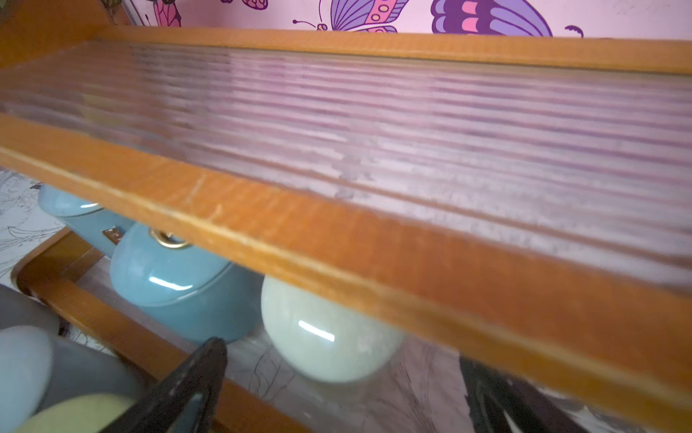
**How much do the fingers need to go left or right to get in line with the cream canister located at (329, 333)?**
Left by 0.5 centimetres

